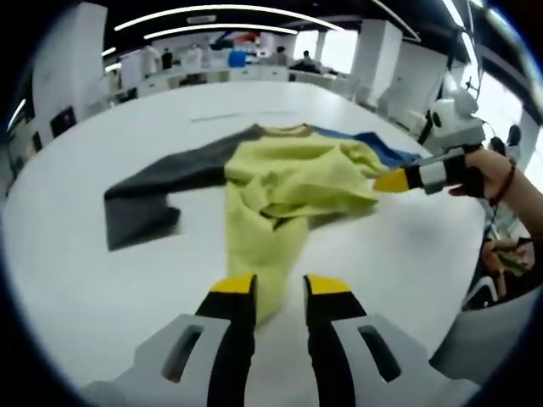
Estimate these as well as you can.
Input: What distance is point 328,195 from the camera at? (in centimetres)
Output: 19.0 cm
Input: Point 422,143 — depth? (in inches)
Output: 26.2 in
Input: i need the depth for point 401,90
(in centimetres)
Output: 291.2 cm
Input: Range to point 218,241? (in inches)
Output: 6.4 in
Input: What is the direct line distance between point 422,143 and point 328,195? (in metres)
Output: 0.873 m
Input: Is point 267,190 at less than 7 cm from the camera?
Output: Nope
